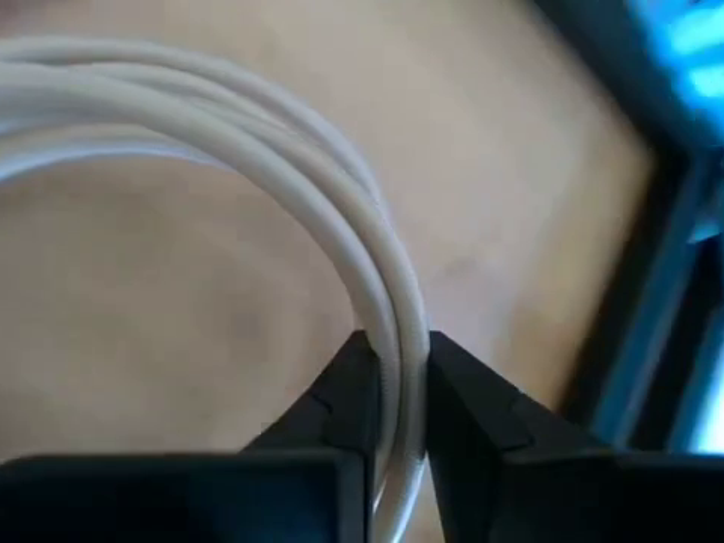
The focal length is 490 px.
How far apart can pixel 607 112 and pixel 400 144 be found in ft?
0.377

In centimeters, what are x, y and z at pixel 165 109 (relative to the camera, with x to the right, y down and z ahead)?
(-3.5, -2.8, 8.5)

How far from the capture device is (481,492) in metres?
0.067

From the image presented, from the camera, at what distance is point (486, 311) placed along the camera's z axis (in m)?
0.192

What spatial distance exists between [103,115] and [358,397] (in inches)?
2.66

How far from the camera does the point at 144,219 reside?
0.432 feet

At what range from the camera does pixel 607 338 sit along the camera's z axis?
0.713 ft

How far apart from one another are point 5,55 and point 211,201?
60mm

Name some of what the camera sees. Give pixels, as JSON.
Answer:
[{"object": "white cable", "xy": [252, 136]}]

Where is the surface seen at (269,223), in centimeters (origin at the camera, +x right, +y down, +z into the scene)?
(-2.8, -1.5, 14.9)

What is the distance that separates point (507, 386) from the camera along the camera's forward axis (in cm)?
7.8

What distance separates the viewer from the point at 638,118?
22.7 centimetres

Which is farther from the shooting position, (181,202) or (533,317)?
(533,317)

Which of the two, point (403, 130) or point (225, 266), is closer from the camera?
point (225, 266)

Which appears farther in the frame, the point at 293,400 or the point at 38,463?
the point at 293,400

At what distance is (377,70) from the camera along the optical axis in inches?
6.51

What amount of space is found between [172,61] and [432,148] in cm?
10.3

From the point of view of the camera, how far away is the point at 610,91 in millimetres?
220
